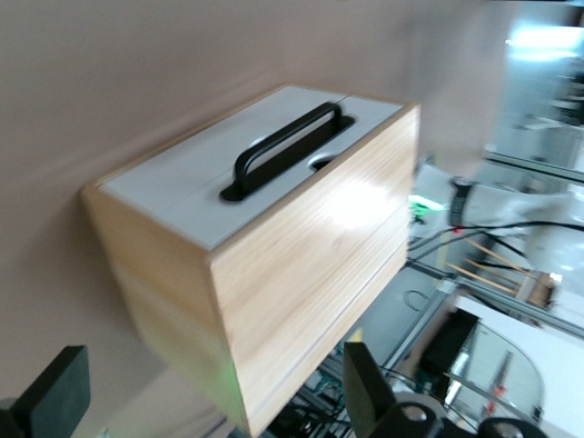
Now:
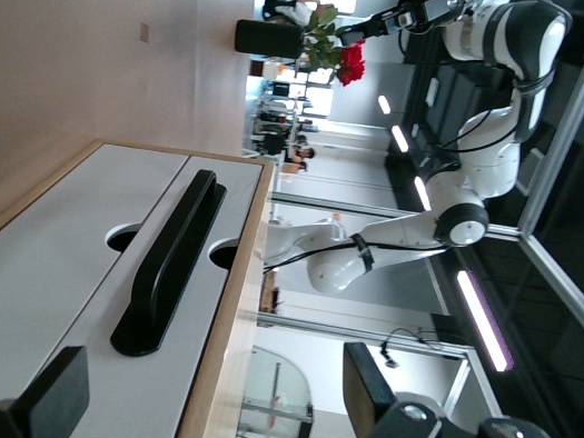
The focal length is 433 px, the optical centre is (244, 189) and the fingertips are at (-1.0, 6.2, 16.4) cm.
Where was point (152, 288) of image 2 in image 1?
[243, 165]
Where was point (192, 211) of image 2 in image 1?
[306, 131]
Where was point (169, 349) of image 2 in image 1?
[248, 204]
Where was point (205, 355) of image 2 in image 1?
[266, 212]
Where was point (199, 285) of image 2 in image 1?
[289, 177]
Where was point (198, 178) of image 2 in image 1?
[320, 108]
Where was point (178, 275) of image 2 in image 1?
[276, 168]
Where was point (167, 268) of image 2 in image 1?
[266, 161]
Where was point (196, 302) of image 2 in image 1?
[280, 186]
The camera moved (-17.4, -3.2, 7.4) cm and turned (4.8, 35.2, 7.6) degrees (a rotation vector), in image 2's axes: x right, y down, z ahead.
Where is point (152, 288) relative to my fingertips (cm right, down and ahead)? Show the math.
Match in image 1: (243, 165)
Lens distortion: small
Without the rotation = (243, 165) rotated by (-4.8, -35.2, -7.6) degrees = (-64, 223)
Shift in x = -64 - 152 = -216 px
Pixels from centre = -64 - 244 = -308 px
Depth = (focal length * move right - pixels from centre * move ahead) / shift = (433 * (-17.4) - (-308) * 7.4) / (-216) = (-7534.2 - (-2279.2)) / (-216) = -5255 / (-216) = 24.3 cm
Right of the camera = (x - centre x) * depth / focal length = (152 - 244) * 24.3 / 433 = -5.2 cm
Down from the camera = (y - centre y) * depth / focal length = (288 - 189) * 24.3 / 433 = 5.6 cm
Offset = (right, down, depth) - fingertips = (-5.2, 5.6, 24.3) - (-1.0, 6.2, 16.4) = (-4.2, -0.6, 7.9) cm
Would the fingertips close on that exact spot? no
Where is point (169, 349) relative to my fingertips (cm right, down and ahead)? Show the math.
Match in image 1: (248, 204)
Lens distortion: small
Without the rotation = (248, 204) rotated by (-4.8, -35.2, -7.6) degrees = (-50, 269)
Shift in x = -50 - 169 = -219 px
Pixels from centre = -50 - 244 = -294 px
Depth = (focal length * move right - pixels from centre * move ahead) / shift = (433 * (-17.4) - (-294) * 7.4) / (-219) = (-7534.2 - (-2175.6)) / (-219) = -5358.6 / (-219) = 24.5 cm
Right of the camera = (x - centre x) * depth / focal length = (169 - 244) * 24.5 / 433 = -4.2 cm
Down from the camera = (y - centre y) * depth / focal length = (349 - 189) * 24.5 / 433 = 9.1 cm
Offset = (right, down, depth) - fingertips = (-4.2, 9.1, 24.5) - (-1.0, 6.2, 16.4) = (-3.2, 2.9, 8.1) cm
Would the fingertips close on that exact spot? no
